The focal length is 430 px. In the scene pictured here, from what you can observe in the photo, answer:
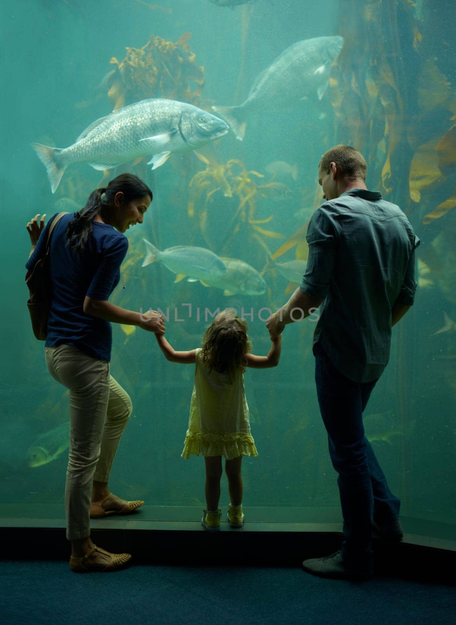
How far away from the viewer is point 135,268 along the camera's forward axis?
518 cm

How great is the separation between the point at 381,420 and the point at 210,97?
4510 millimetres

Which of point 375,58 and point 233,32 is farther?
point 233,32

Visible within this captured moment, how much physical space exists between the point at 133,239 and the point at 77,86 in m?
2.16

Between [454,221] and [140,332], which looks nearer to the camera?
[454,221]

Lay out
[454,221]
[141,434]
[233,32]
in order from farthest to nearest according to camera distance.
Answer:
[141,434] → [233,32] → [454,221]

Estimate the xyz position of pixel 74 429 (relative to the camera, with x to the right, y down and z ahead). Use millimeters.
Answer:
(-637, 486, 1792)

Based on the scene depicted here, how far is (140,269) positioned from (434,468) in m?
3.79

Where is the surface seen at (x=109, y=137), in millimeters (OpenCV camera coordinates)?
(-884, -1309, 3227)

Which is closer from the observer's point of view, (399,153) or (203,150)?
(399,153)

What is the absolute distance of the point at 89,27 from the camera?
5293mm

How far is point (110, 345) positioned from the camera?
1.91 m

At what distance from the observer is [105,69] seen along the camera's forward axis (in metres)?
5.54

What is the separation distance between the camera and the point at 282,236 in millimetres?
5711

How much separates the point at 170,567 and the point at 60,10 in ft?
20.1

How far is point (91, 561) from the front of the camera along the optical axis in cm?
183

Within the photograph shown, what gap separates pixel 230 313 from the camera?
6.73 ft

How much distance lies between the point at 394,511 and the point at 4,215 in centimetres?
647

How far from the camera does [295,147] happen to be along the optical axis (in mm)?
6301

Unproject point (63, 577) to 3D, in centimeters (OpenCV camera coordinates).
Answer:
(-70, 112, 183)

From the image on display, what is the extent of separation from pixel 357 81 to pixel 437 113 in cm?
118

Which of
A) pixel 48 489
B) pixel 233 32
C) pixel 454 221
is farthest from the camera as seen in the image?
pixel 233 32

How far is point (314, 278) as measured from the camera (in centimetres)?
166
